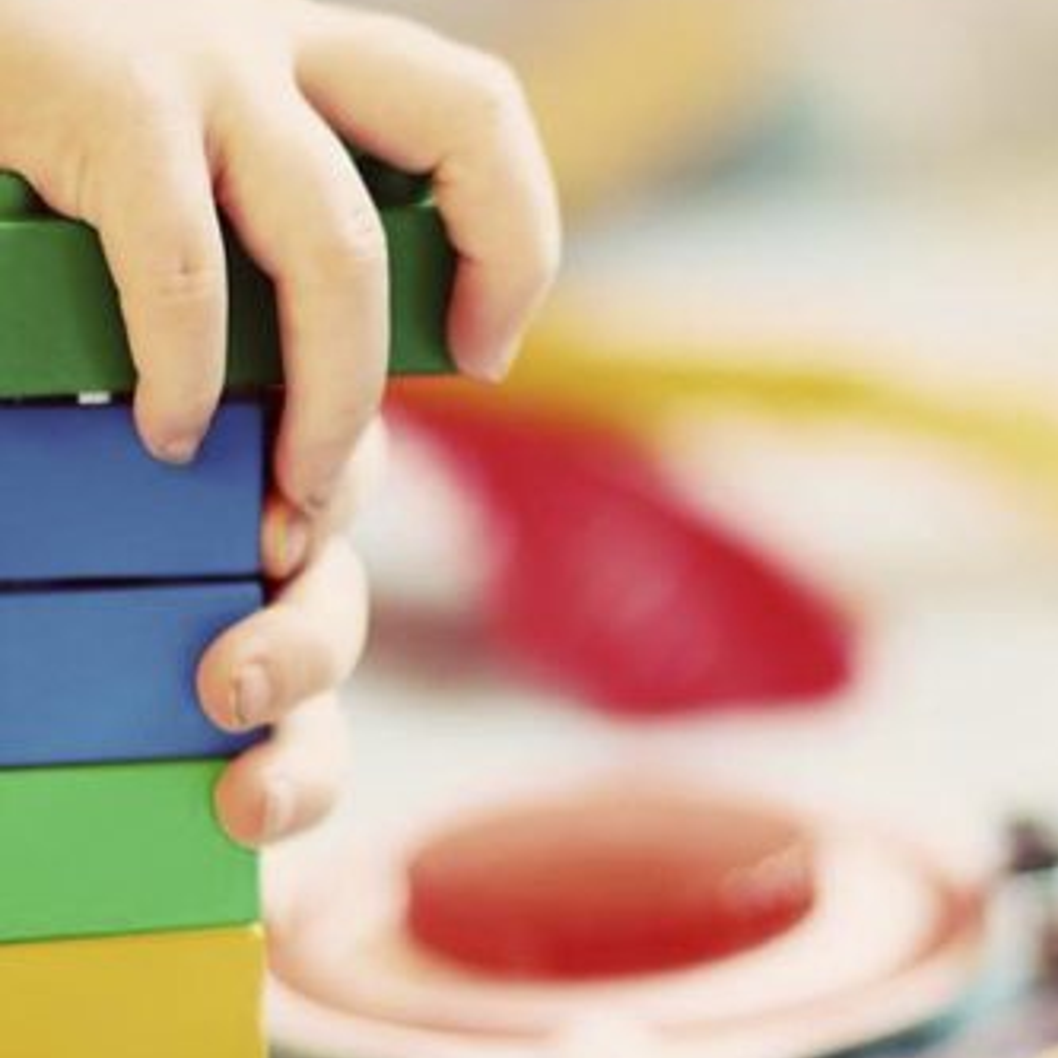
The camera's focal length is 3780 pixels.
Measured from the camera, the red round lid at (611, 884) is 0.69 m away.
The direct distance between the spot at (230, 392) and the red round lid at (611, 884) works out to 0.17 m.
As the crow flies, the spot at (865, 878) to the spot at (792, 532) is 0.29 m.
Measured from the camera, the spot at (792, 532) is 1.01 m away.
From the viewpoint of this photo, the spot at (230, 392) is 0.55 m away.
